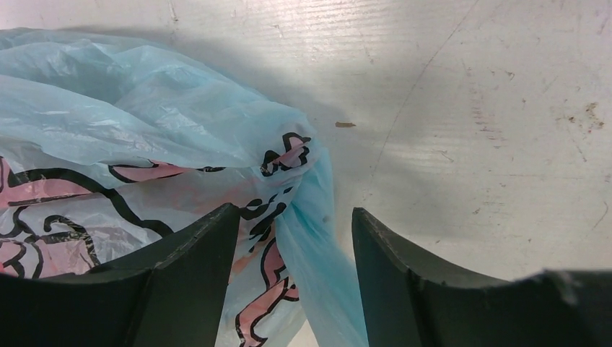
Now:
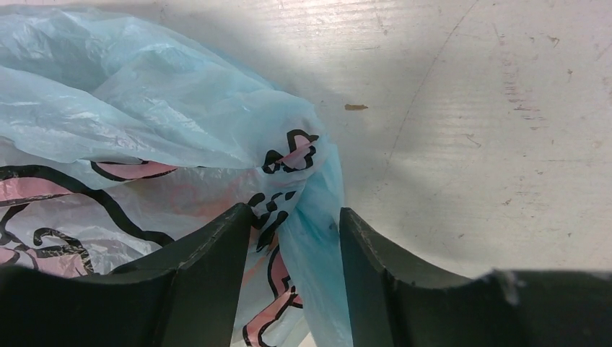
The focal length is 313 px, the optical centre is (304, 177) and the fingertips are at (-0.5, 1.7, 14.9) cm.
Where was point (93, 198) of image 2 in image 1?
[104, 194]
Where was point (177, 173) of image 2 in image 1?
[182, 176]
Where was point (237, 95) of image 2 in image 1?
[238, 105]
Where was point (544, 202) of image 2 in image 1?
[508, 211]
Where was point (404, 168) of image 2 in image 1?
[387, 180]
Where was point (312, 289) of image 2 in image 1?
[309, 282]
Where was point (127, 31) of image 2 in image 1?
[143, 58]
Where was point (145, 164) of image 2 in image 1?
[155, 167]
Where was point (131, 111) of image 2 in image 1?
[147, 118]
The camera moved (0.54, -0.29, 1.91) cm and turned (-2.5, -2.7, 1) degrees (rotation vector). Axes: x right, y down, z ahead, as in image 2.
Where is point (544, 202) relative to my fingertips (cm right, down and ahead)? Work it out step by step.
In image 1: (508, 211)
Lens distortion: small
Corrected for the turn = (508, 211) rotated by (2.5, 2.7, -1) degrees = (529, 194)
Shift in x = 529 − 544 = -15 px
Pixels from centre = 529 − 304 = 225 px
Depth = (focal length × move right − pixels from centre × move ahead) / shift = (313 × 0.54 − 225 × 1.91) / (-15) = (169.02 − 429.75) / (-15) = -260.73 / (-15) = 17.4 cm
Right of the camera ≈ 13.6 cm
Down from the camera ≈ 1.4 cm
From the fingertips = (right, down, depth) − fingertips = (13.6, 1.4, 17.4) − (-0.5, 1.7, 14.9) = (14.1, -0.3, 2.5) cm
Would closing now pinch that exact spot? no
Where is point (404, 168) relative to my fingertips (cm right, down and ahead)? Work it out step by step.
In image 1: (387, 180)
Lens distortion: small
Corrected for the turn = (387, 180) rotated by (2.5, 2.7, -1) degrees = (403, 165)
Shift in y = 165 − 168 = -3 px, too small to triangulate
Depth by eye ≈ 18.3 cm
Right of the camera = (x − centre x) × depth / focal length = (404 − 304) × 18.3 / 313 = 5.8 cm
Down from the camera = (y − centre y) × depth / focal length = (168 − 177) × 18.3 / 313 = -0.5 cm
From the fingertips = (right, down, depth) − fingertips = (5.8, -0.5, 18.3) − (-0.5, 1.7, 14.9) = (6.3, -2.2, 3.4) cm
Would closing now pinch that exact spot? no
